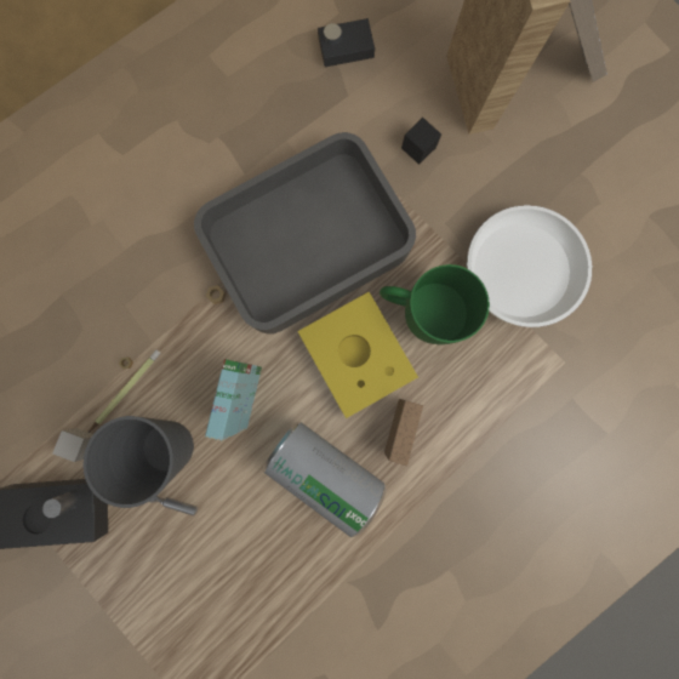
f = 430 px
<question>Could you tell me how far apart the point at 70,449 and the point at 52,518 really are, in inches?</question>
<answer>~2.9 inches</answer>
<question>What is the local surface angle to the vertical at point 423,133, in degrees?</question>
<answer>~90 degrees</answer>
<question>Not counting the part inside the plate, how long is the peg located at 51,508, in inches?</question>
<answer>~1.4 inches</answer>
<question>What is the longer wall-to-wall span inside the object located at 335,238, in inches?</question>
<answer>~8.0 inches</answer>
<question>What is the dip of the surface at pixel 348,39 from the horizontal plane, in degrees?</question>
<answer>~0 degrees</answer>
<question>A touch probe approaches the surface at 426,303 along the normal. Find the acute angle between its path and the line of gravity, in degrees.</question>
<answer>~0 degrees</answer>
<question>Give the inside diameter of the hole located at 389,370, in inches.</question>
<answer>~0.4 inches</answer>
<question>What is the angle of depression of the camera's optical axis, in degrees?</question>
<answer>~84 degrees</answer>
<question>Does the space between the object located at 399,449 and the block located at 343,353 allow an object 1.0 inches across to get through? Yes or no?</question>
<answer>no</answer>
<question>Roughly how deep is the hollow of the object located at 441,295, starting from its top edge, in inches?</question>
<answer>~2.5 inches</answer>
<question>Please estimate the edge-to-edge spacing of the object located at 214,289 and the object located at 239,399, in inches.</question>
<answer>~3.2 inches</answer>
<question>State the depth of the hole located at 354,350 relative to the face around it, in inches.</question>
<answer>~0.7 inches</answer>
